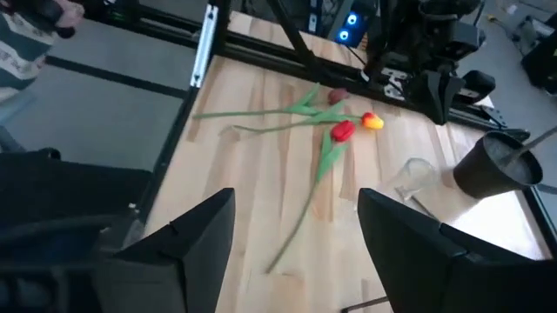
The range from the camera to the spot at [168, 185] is 42.5 centimetres.
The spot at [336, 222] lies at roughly 46.6 centimetres from the camera.
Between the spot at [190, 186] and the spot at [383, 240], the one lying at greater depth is the spot at [190, 186].
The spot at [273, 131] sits 53.7 centimetres from the camera.
